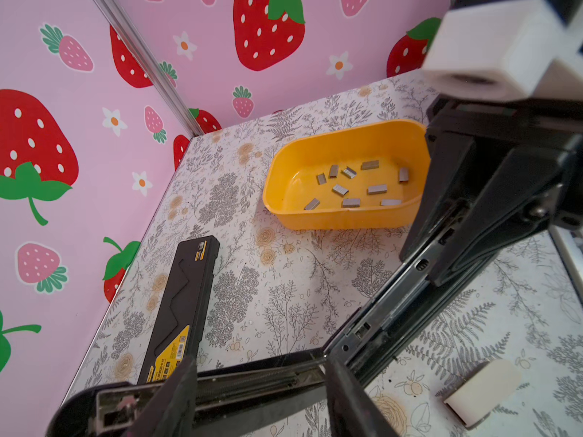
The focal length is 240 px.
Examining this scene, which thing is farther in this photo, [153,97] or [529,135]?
[153,97]

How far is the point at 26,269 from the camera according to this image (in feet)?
1.246

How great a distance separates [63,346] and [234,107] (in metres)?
0.698

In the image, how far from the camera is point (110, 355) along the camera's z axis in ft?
1.342

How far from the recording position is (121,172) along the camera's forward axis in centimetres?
56.6

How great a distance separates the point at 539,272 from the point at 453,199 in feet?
0.729

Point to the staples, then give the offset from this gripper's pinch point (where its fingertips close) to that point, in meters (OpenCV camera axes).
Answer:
(339, 189), offset (0.092, -0.100, 0.352)

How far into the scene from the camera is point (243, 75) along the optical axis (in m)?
0.675

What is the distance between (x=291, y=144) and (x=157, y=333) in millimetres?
387

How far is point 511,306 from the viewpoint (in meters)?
0.291

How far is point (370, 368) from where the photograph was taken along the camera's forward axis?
0.547 feet

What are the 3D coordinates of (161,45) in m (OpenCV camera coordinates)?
(-0.349, -0.432, 0.634)

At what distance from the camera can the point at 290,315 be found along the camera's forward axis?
13.94 inches

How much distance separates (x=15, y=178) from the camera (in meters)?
0.379

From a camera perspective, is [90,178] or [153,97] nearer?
[90,178]

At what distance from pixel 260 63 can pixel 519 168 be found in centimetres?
64.8

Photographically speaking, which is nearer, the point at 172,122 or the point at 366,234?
the point at 366,234

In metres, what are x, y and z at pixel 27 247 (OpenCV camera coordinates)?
(-0.476, 0.049, 0.384)
